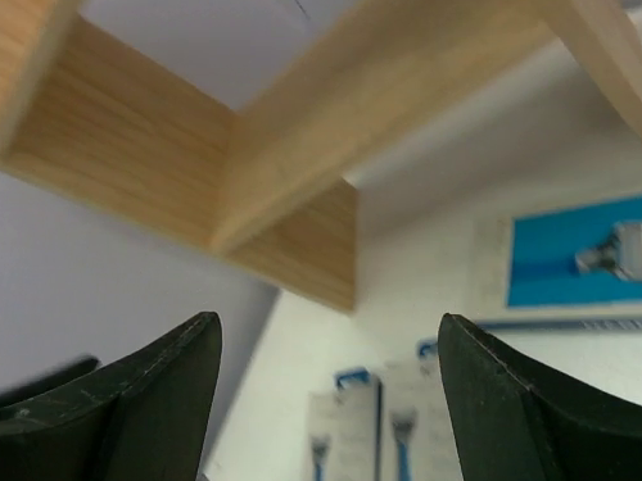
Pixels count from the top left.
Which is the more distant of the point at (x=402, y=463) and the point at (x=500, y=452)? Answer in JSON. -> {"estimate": "point at (x=402, y=463)"}
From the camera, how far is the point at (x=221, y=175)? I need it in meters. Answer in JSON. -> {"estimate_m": 0.578}
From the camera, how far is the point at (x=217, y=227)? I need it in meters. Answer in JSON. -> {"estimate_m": 0.533}
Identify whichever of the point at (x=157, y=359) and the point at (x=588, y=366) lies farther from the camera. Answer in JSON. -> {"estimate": "point at (x=588, y=366)"}
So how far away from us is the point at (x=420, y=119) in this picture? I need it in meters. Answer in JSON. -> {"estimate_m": 0.354}
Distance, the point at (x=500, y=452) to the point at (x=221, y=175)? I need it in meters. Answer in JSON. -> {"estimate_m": 0.521}
